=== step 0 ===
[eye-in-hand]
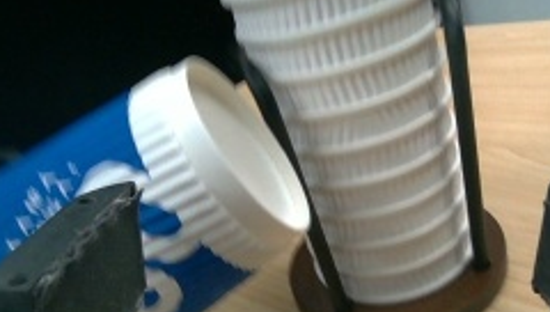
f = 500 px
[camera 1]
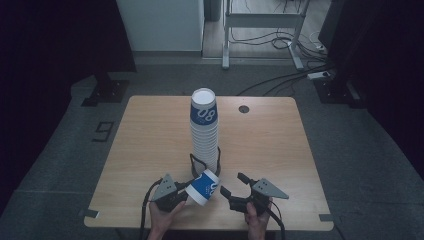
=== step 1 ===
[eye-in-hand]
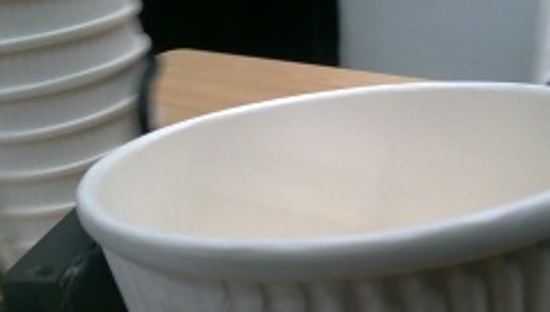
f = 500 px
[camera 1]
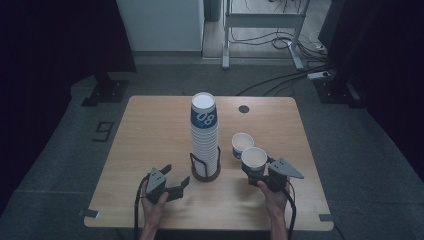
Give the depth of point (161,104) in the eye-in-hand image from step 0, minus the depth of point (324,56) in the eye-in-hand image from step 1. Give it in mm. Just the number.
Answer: -1847
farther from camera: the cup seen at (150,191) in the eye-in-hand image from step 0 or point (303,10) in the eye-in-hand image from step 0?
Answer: point (303,10) in the eye-in-hand image from step 0
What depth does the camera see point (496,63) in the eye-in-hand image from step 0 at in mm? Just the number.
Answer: 452
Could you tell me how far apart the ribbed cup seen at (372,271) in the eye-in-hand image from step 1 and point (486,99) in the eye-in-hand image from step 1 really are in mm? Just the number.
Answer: 62
